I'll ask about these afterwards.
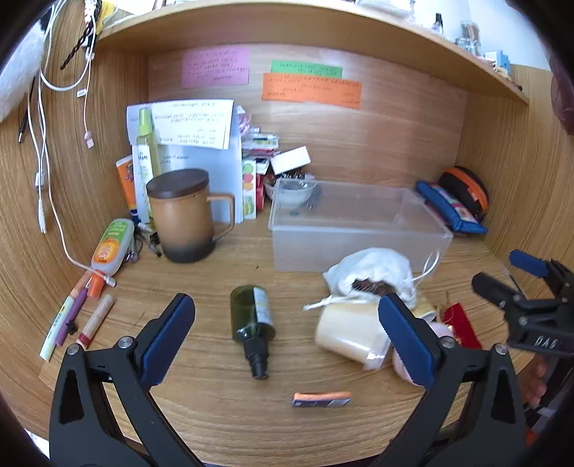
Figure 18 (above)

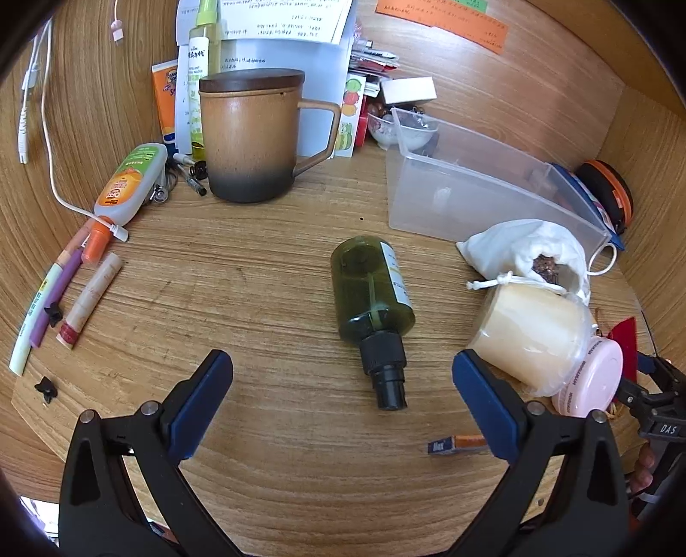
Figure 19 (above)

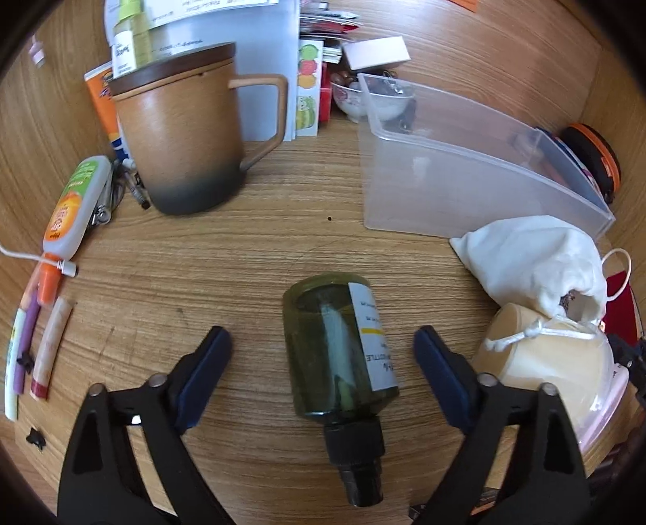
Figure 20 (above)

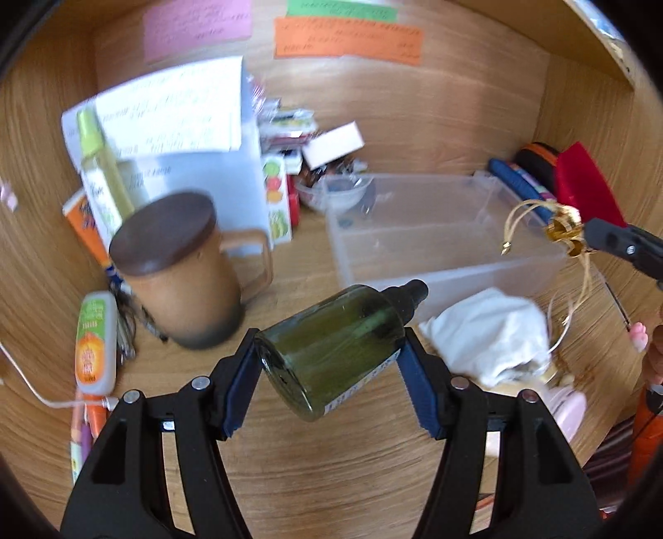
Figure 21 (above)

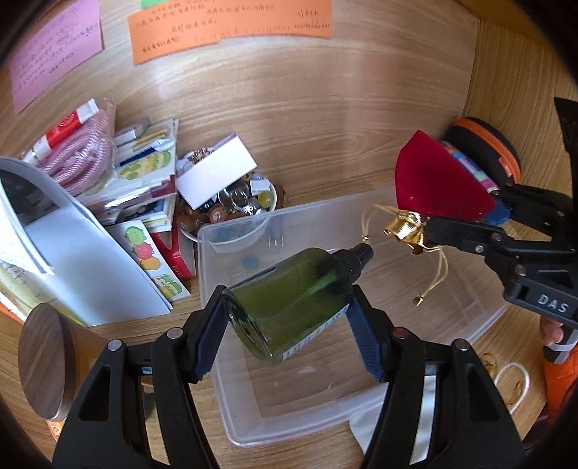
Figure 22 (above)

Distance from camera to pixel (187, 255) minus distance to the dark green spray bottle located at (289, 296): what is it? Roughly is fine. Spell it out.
twelve centimetres
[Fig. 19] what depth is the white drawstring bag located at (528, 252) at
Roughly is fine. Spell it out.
thirteen centimetres
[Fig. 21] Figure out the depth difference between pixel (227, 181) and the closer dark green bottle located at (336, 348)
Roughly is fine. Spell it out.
fourteen centimetres
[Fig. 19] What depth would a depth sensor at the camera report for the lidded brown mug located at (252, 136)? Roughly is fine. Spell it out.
seventeen centimetres
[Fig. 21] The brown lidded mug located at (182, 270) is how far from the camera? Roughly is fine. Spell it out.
fourteen centimetres
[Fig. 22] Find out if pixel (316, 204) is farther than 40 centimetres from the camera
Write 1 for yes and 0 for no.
0
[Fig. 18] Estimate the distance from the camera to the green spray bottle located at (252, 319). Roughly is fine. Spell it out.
eighteen centimetres
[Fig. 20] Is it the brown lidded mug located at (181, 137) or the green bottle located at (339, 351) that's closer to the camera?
the green bottle
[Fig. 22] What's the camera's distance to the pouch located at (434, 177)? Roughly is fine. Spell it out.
twelve centimetres
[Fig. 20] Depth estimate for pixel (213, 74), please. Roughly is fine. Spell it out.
ten centimetres
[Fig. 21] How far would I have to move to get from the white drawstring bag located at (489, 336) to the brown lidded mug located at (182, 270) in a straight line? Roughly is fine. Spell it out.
twenty-one centimetres
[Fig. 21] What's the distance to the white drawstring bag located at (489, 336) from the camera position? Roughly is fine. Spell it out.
fifteen centimetres
